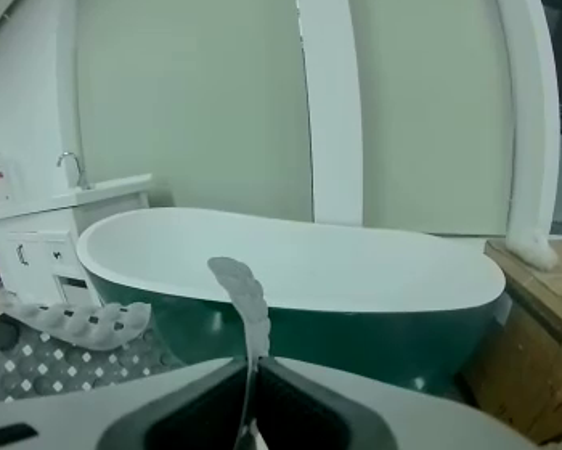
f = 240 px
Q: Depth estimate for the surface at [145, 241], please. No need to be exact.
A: I'd estimate 34 inches.
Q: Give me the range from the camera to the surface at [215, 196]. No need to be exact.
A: I'd say 50 inches.
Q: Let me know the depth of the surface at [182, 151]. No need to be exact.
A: Its depth is about 48 inches.
